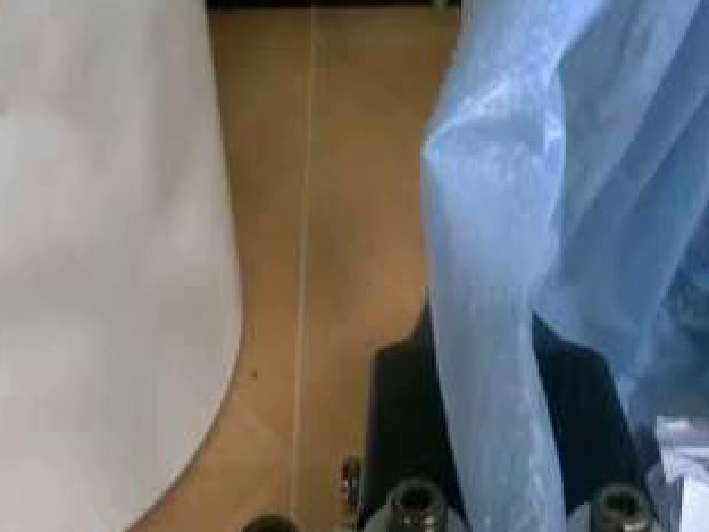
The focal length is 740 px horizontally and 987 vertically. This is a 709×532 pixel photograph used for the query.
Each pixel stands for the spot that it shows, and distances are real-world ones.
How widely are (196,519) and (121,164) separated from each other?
0.224 metres

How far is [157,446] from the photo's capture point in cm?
53.4

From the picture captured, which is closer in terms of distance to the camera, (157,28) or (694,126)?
(694,126)

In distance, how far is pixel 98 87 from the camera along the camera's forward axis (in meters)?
0.381

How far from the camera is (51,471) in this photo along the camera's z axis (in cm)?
47.3

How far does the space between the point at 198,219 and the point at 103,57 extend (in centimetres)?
14.3

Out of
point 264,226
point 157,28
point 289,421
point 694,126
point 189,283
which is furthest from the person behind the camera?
point 264,226

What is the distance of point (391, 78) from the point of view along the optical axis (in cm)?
80.7

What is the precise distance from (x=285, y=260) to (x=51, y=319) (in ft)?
0.919

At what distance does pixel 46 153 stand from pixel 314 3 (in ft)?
1.769

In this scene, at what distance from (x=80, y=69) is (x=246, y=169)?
1.212 feet

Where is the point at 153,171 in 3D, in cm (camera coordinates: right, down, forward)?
(-11.6, -4.0, 44.3)

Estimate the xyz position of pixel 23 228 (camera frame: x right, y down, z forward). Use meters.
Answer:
(-0.162, -0.013, 0.378)

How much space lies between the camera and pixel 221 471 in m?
0.564

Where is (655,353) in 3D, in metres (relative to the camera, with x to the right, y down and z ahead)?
(0.104, 0.023, 0.243)

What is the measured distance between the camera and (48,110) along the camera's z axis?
360 millimetres

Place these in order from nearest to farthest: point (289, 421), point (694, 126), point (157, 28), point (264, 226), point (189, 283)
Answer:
point (694, 126) < point (157, 28) < point (189, 283) < point (289, 421) < point (264, 226)

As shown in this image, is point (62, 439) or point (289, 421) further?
point (289, 421)

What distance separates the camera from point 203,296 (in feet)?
1.766

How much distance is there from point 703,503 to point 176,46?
0.346 meters

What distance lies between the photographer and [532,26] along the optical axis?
0.308 ft

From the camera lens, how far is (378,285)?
65.7 centimetres
